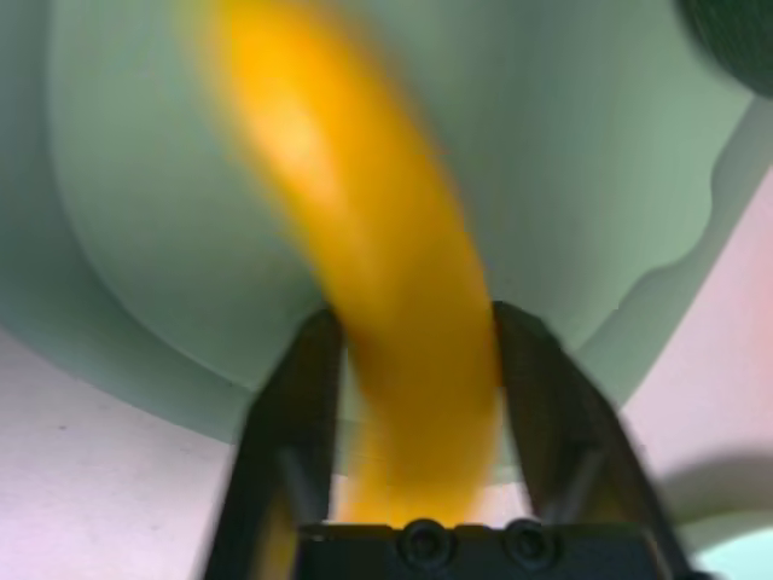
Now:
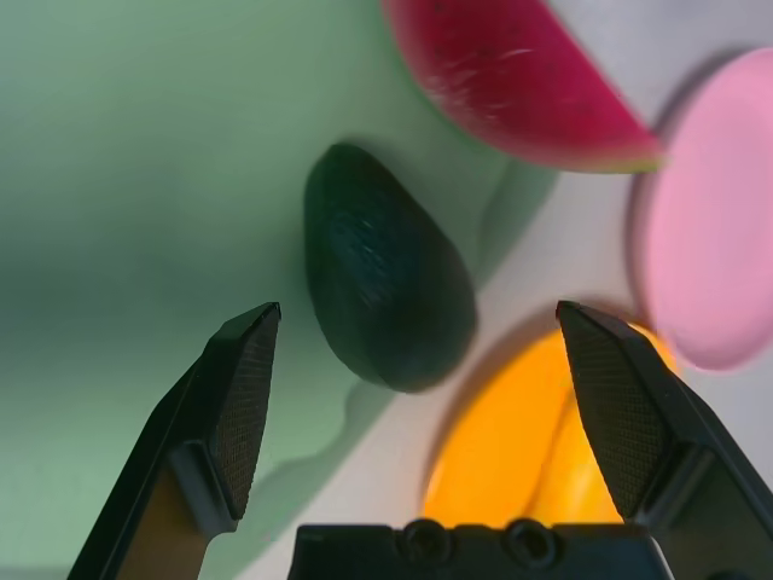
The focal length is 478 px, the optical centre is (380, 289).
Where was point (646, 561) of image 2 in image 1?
on the gripper
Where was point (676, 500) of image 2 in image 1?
on the gripper
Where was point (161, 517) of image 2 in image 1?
on the gripper
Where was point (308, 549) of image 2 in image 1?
on the gripper
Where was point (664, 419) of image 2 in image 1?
on the gripper
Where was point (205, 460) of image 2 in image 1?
on the gripper
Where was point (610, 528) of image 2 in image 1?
on the gripper
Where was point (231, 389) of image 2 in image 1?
on the gripper
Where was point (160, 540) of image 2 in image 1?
on the gripper
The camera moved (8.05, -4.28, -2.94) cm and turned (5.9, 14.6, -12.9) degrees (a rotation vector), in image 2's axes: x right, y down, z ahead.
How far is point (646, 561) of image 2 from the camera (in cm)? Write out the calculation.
In image 1: it moves with the camera, so can't triangulate
Depth by eye ≈ 6.1 cm
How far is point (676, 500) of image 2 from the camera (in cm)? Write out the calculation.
In image 1: it moves with the camera, so can't triangulate
Depth by eye ≈ 8.1 cm
